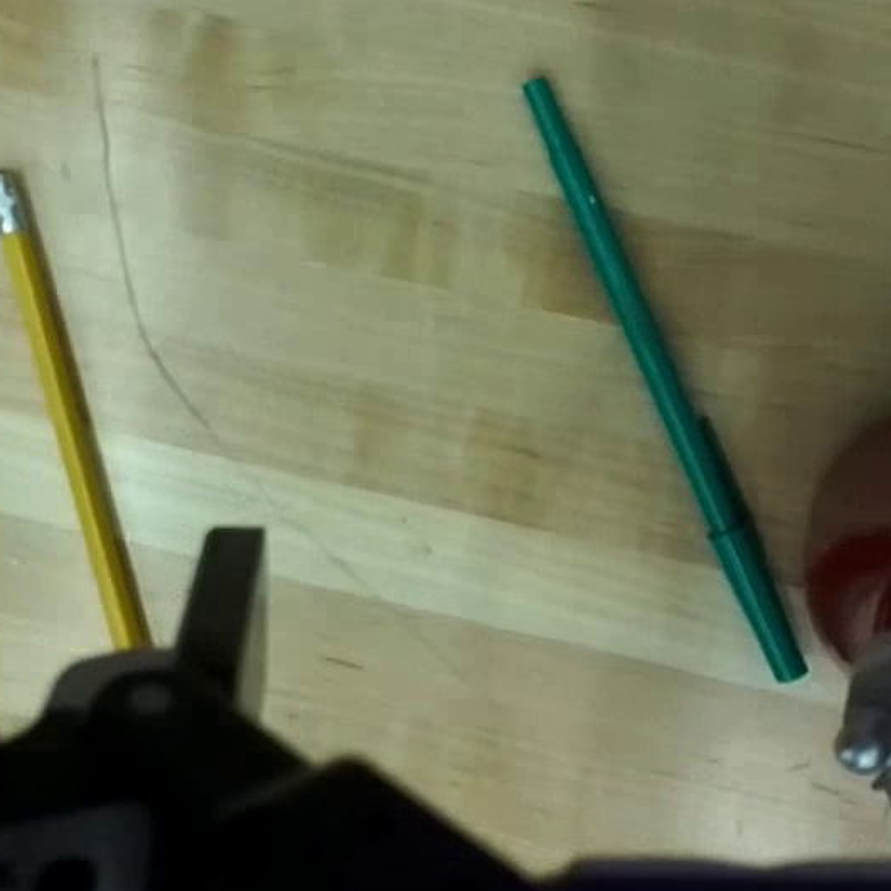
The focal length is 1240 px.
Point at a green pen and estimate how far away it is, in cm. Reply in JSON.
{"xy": [736, 546], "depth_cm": 29.3}
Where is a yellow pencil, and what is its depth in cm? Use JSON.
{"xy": [2, 187], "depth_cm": 30.2}
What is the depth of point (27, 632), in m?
0.323
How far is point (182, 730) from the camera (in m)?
0.109
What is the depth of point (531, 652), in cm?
30.9
